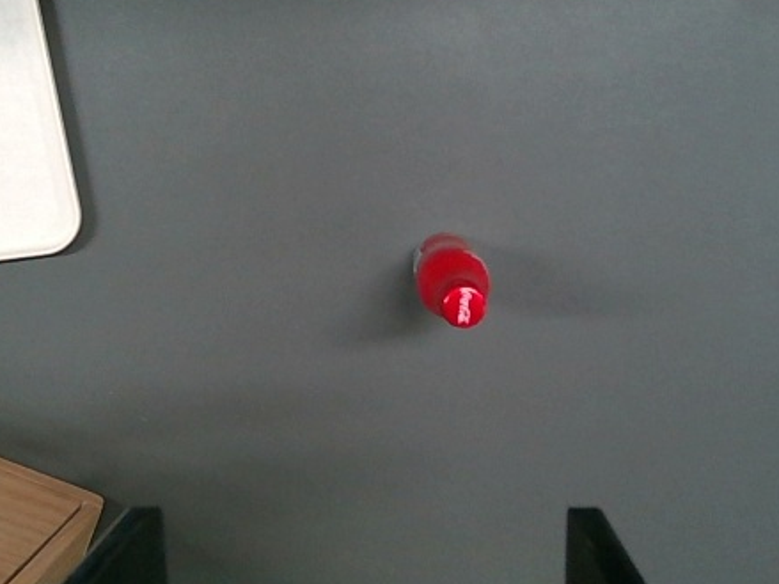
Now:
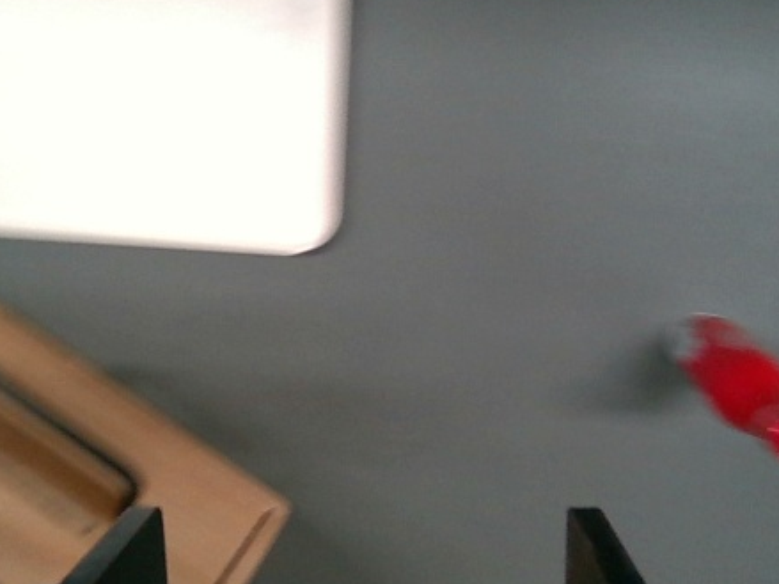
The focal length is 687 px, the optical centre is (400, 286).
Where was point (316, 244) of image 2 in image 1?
[67, 240]
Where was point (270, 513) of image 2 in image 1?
[81, 508]
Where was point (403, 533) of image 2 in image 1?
[219, 497]
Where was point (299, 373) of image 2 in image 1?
[83, 368]
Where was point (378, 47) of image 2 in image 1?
[82, 48]
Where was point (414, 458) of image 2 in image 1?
[210, 424]
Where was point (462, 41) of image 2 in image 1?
[157, 29]
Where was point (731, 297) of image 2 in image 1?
[452, 212]
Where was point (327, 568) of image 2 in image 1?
hidden
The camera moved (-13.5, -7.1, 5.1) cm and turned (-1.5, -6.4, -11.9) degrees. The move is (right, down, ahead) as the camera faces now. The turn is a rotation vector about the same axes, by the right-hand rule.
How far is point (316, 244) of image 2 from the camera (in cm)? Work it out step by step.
In image 1: (67, 240)
Lens distortion: small
Without the rotation = (67, 240) rotated by (1.5, 6.4, 11.9) degrees = (173, 167)
Shift in x = 173 - 316 = -143 px
Pixels from centre = 173 - 400 = -227 px
Depth = (focal length · move right - pixels from centre · move ahead) / shift = (687 · (-13.5) - (-227) · 5.1) / (-143) = (-9274.5 - (-1157.7)) / (-143) = -8116.8 / (-143) = 56.8 cm
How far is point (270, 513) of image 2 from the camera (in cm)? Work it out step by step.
In image 1: (81, 508)
Lens distortion: small
Without the rotation = (81, 508) rotated by (1.5, 6.4, 11.9) degrees = (137, 420)
Shift in x = 137 - 270 = -133 px
Pixels from centre = 137 - 400 = -263 px
Depth = (focal length · move right - pixels from centre · move ahead) / shift = (687 · (-13.5) - (-263) · 5.1) / (-133) = (-9274.5 - (-1341.3)) / (-133) = -7933.2 / (-133) = 59.6 cm
